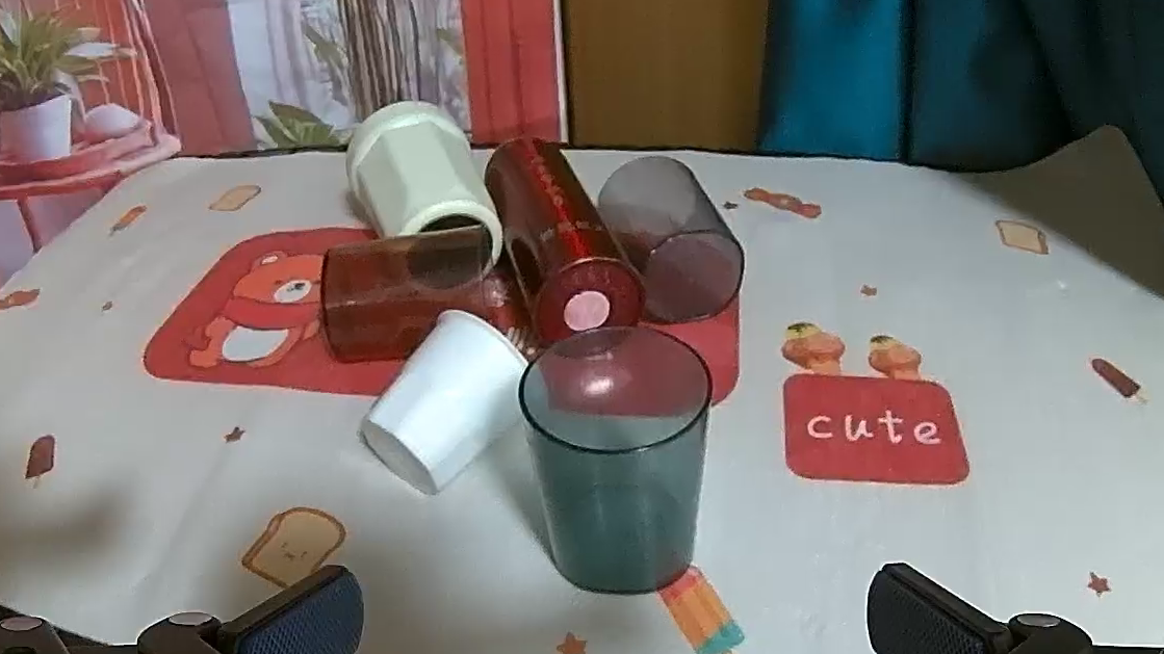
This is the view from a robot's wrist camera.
How wide do my fingers need to spread to hold the blue-grey translucent cup at column 614, row 404 in centimetres? Number only.
5.9

Tell me the distance from the camera to the blue-grey translucent cup at column 614, row 404. (Unit: centimetres) Number only.
27.9

What distance separates the small white cup at column 453, row 399 from the camera in centimetres? Number only.
33.4

